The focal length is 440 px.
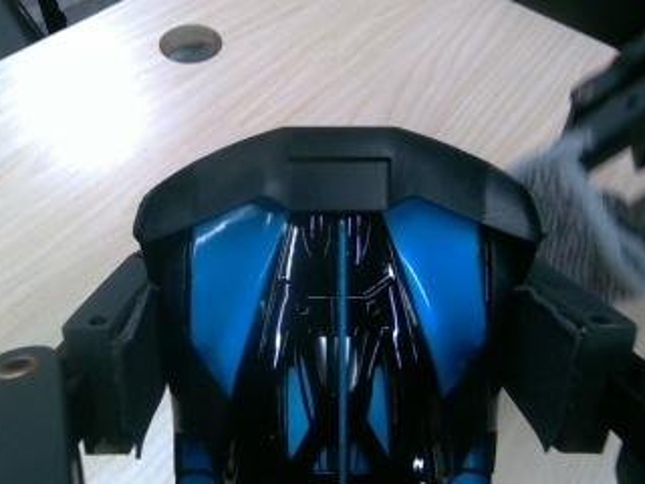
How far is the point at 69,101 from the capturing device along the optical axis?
294 millimetres

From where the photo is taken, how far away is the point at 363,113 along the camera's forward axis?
1.054 feet

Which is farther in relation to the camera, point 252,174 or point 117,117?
point 117,117

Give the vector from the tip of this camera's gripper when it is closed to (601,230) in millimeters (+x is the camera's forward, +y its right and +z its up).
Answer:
(30, 87, 11)

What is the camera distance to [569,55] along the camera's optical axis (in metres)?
0.39

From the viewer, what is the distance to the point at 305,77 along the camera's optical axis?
1.096 feet

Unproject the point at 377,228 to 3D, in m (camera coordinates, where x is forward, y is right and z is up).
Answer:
(0.076, 0.009, 0.002)

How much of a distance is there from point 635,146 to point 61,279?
0.889 feet

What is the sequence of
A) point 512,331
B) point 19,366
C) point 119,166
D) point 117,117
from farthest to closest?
point 117,117
point 119,166
point 512,331
point 19,366

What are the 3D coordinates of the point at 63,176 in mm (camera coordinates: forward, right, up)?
(262, -164, 41)

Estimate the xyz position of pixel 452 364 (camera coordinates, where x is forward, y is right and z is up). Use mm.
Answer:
(79, 23, -21)

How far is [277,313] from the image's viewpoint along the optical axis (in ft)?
0.25

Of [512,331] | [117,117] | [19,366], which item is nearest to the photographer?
[19,366]

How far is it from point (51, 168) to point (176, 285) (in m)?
0.24

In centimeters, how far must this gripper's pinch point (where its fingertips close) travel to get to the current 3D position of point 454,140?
24.0

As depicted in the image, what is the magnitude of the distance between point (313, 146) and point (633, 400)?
0.06 metres

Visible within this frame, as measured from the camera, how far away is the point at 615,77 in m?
0.17

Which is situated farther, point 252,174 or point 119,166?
point 119,166

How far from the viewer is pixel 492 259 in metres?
0.08

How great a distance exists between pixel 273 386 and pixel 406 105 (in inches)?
11.53

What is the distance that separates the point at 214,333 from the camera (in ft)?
0.25

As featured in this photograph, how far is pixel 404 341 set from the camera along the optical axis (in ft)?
0.26

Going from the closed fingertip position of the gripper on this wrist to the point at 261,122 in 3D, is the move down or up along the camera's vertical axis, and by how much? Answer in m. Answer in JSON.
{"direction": "up", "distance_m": 0.092}

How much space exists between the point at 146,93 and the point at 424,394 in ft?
0.99

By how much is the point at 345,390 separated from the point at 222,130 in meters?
0.25

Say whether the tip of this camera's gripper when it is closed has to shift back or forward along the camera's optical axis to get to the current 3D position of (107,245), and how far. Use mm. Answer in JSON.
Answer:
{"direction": "forward", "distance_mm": 129}
